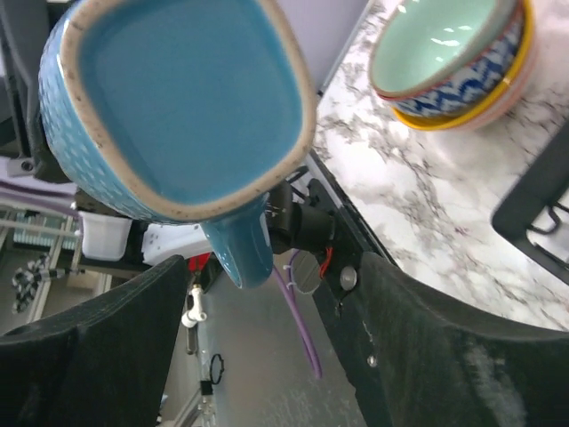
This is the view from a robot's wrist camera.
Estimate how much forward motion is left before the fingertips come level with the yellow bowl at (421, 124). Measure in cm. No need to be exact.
approx. 17 cm
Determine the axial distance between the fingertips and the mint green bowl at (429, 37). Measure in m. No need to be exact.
approx. 0.23 m
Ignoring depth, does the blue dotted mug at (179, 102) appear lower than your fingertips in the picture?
no
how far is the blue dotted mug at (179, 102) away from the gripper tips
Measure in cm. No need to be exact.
approx. 8 cm
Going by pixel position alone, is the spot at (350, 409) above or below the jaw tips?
below
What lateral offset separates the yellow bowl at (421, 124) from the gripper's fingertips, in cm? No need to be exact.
right by 12 cm
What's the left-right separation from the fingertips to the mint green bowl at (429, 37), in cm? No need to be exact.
right by 13 cm
